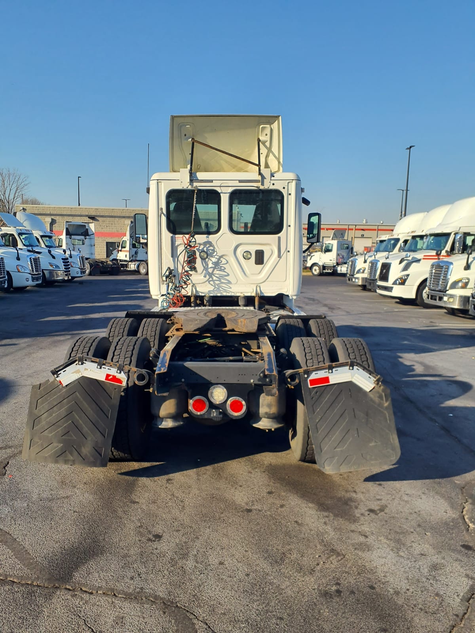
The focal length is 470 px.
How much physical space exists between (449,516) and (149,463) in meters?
2.49

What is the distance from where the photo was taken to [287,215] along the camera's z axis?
6434 mm

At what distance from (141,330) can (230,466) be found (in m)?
2.00

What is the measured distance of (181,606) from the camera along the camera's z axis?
2.54 metres

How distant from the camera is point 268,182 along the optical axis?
6328 millimetres

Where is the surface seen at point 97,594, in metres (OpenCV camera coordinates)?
(-0.78, 1.54, 2.62)

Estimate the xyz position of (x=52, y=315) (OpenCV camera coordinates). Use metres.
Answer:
(-5.04, -0.02, 12.86)

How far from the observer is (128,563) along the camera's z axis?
2.88 m

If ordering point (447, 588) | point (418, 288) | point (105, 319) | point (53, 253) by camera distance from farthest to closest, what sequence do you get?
point (53, 253) → point (418, 288) → point (105, 319) → point (447, 588)

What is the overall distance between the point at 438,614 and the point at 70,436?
2637 mm

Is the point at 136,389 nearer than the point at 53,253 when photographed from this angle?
Yes

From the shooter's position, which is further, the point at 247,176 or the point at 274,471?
the point at 247,176

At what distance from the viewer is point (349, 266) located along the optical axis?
23.1m

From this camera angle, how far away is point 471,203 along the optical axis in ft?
48.8

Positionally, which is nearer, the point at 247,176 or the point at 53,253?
the point at 247,176

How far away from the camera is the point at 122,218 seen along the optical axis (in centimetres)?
4616

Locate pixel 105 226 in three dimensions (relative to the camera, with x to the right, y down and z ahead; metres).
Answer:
(-12.95, -8.80, 46.19)

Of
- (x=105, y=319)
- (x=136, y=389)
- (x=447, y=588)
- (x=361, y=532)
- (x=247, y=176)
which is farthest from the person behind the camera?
(x=105, y=319)

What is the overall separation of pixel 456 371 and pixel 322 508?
5008 mm

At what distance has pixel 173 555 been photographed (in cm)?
297

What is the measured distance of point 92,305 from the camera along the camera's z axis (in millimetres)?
15203

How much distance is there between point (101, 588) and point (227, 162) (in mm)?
5731

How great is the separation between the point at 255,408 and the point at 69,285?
2012 cm
